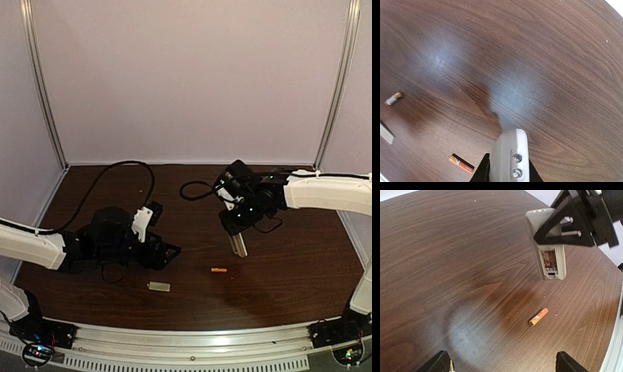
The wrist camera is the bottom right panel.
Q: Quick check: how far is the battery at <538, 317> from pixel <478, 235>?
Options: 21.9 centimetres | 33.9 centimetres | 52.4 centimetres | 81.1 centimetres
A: 21.9 centimetres
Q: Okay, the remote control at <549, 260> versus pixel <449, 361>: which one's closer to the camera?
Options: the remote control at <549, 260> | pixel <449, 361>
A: pixel <449, 361>
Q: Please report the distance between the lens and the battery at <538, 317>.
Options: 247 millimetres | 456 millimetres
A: 247 millimetres
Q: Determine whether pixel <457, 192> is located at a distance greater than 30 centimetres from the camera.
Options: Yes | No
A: Yes
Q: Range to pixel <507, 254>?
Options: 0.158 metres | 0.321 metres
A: 0.321 metres
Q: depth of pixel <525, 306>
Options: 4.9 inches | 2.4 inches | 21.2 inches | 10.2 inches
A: 10.2 inches
